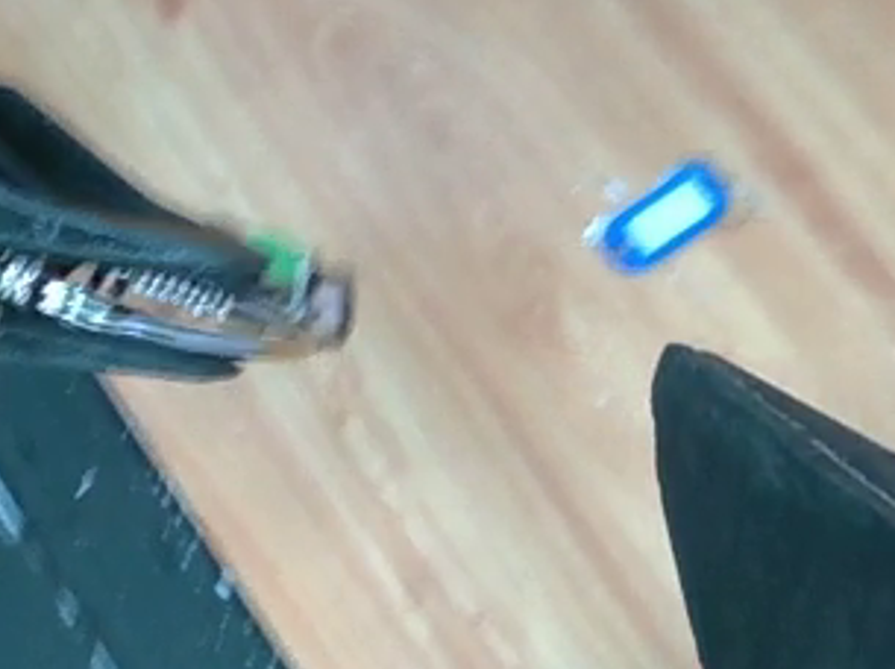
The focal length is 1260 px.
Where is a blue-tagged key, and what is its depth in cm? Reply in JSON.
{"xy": [679, 209], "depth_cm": 46.8}
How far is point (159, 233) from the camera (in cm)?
22.1
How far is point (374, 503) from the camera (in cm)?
49.5
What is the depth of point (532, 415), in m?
0.482
